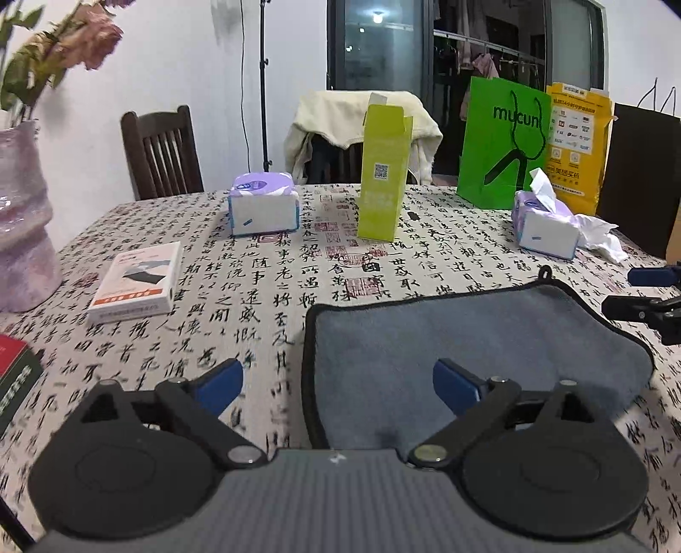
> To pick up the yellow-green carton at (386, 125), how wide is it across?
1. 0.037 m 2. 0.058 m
2. 0.058 m
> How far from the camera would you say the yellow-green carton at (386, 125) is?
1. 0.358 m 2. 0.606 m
1. 0.358 m
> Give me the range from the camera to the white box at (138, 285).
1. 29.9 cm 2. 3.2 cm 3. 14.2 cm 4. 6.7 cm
1. 29.9 cm
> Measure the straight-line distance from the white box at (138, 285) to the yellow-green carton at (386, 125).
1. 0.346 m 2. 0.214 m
1. 0.346 m
